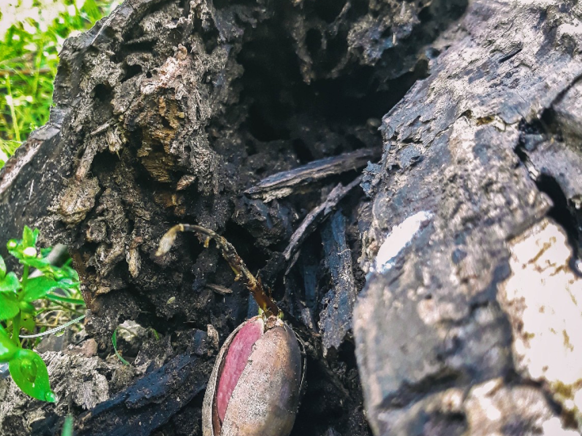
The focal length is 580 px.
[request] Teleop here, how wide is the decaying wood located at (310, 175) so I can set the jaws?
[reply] 4 millimetres
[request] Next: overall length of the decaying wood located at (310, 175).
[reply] 30 millimetres
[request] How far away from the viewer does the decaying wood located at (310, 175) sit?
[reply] 126 millimetres
